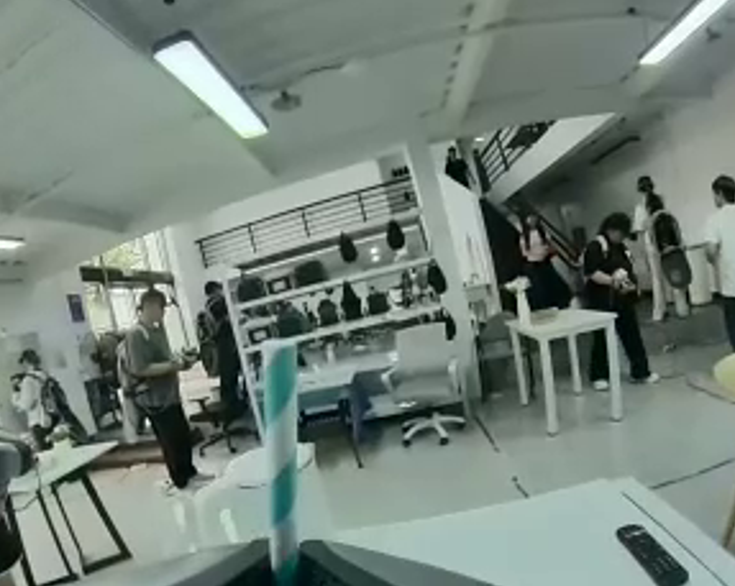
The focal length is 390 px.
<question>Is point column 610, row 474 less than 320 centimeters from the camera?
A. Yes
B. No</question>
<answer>A. Yes</answer>
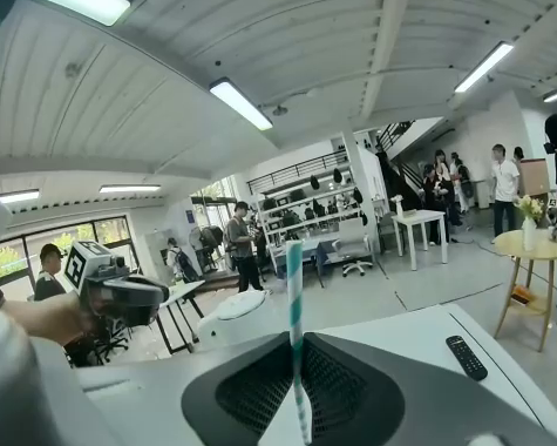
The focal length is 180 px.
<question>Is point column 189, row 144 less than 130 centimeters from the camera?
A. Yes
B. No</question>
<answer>B. No</answer>
